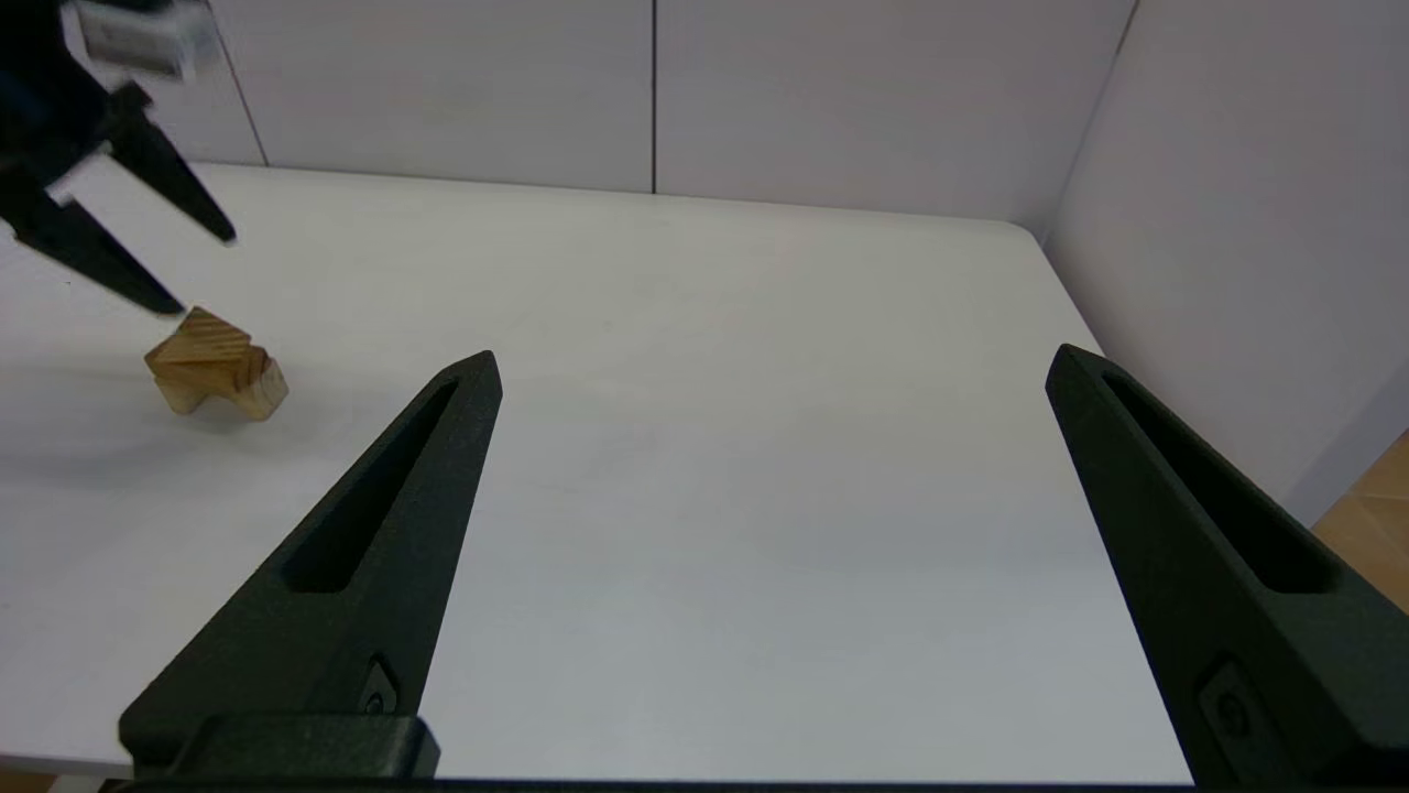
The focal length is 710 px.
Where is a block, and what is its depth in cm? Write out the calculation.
Position in the image: (215, 369)
Endpoints: (172, 334), (260, 421)
Span in pixels = sqrt((260 - 172)^2 + (421 - 334)^2) = 124 px
Real span: about 7.2 cm
Depth = focal length * real span / span in pixels = 710 * 7.2 / 124 = 41.2 cm
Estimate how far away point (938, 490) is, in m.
0.420
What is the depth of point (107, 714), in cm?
29.5
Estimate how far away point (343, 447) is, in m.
0.424
